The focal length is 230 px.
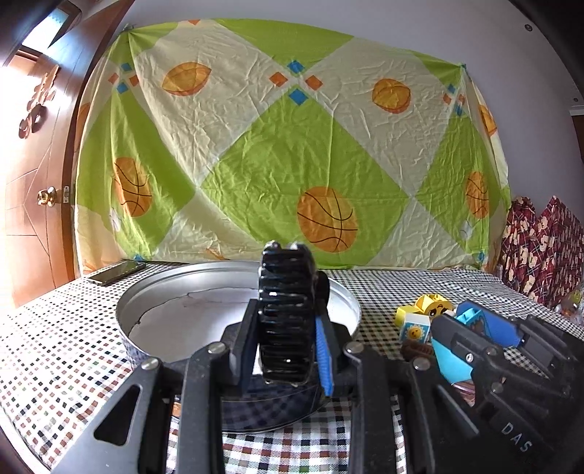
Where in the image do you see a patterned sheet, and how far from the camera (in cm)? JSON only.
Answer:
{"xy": [292, 146], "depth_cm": 47.9}

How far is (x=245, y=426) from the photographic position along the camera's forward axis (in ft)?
0.405

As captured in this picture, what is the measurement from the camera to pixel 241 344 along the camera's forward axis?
8.1 cm

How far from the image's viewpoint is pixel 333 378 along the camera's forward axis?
6.7 cm

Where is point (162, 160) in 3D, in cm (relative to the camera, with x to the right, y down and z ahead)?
(-31.3, -22.5, 47.2)

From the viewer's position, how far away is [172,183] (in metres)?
0.490

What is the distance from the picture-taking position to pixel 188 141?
1.505ft

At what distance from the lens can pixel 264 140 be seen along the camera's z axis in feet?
1.549

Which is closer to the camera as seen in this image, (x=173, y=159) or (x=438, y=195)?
(x=173, y=159)

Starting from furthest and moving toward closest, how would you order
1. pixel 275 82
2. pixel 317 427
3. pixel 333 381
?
1. pixel 275 82
2. pixel 317 427
3. pixel 333 381

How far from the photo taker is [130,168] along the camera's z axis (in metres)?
0.455

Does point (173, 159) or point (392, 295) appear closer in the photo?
point (392, 295)

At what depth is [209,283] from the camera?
0.352 m

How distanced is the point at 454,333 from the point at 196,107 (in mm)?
618

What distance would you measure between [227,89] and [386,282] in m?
0.611

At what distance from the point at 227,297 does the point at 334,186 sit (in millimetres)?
346

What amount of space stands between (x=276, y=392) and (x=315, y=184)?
0.458 metres

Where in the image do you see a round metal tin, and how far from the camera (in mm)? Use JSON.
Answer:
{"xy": [124, 317], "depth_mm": 189}

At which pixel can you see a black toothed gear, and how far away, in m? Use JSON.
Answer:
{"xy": [287, 314], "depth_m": 0.103}

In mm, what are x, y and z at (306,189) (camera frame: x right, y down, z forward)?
(49, -138, 504)

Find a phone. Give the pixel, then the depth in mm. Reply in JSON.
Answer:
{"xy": [115, 272], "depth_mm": 414}
